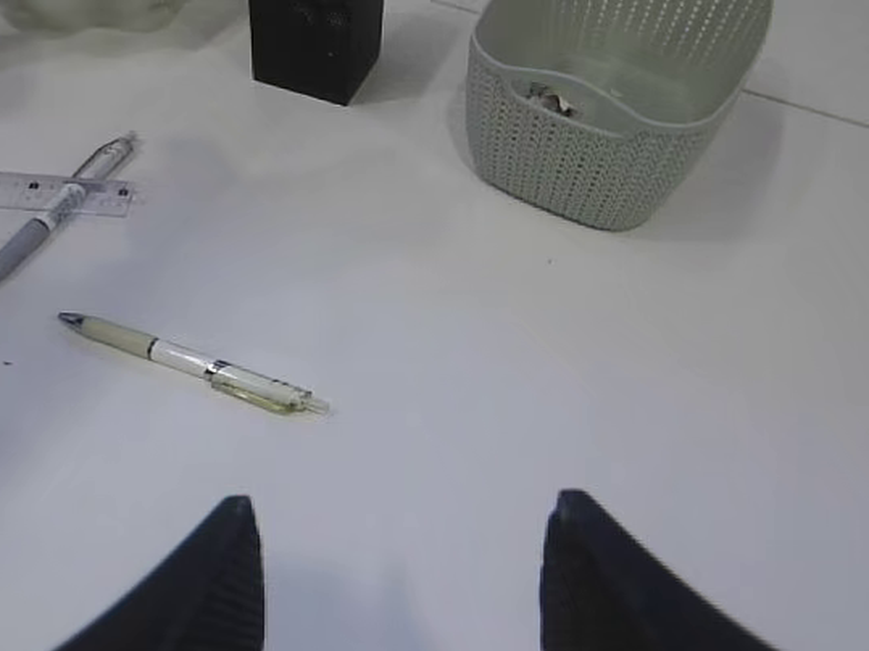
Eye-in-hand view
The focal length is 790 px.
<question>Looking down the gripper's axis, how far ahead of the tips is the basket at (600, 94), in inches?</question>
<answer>13.3 in</answer>
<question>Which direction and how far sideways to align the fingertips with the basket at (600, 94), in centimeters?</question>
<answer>11.3 cm to the right</answer>
